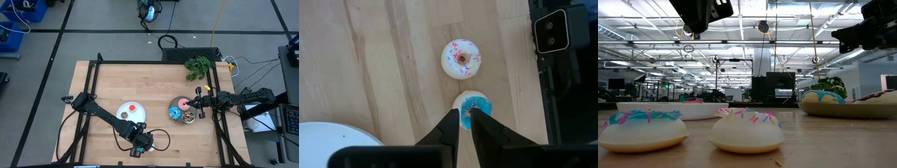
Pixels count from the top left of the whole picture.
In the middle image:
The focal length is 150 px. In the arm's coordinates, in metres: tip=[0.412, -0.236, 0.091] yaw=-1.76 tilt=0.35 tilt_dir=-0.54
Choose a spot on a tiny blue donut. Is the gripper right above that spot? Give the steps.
Tiny blue donut: pixel (483, 104)
Where the gripper would land: (448, 98)
Error right in the picture ≈ 0.040 m
Error up in the picture ≈ -0.007 m
Picture right, in the arm's axes = (cos(yaw), sin(yaw)) = (cos(-1.76), sin(-1.76)) = (-0.188, -0.982)
Picture up, in the arm's axes = (-sin(yaw), cos(yaw)) = (0.982, -0.188)
Move = error right × picture right + error up × picture up = 0.040 × (-0.188, -0.982) + (-0.007) × (0.982, -0.188) = (-0.014, -0.038) m
New position = tip + move = (0.412, -0.236) + (-0.014, -0.038) = (0.398, -0.274) m
Distance to move = √((-0.014)² + (-0.038)²) = 0.040 m
Lined up (within 0.02 m)? 0.040 ≥ 0.02, so no
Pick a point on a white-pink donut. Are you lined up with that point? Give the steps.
White-pink donut: pixel (461, 58)
Where the gripper would land: (448, 98)
Error right in the picture ≈ 0.013 m
Error up in the picture ≈ 0.049 m
Picture right, in the arm's axes = (cos(yaw), sin(yaw)) = (cos(-1.76), sin(-1.76)) = (-0.188, -0.982)
Picture up, in the arm's axes = (-sin(yaw), cos(yaw)) = (0.982, -0.188)
Move = error right × picture right + error up × picture up = 0.013 × (-0.188, -0.982) + 0.049 × (0.982, -0.188) = (0.046, -0.022) m
New position = tip + move = (0.412, -0.236) + (0.046, -0.022) = (0.458, -0.258) m
Distance to move = √(0.046² + (-0.022)²) = 0.051 m
Lined up (within 0.02 m)? 0.051 ≥ 0.02, so no
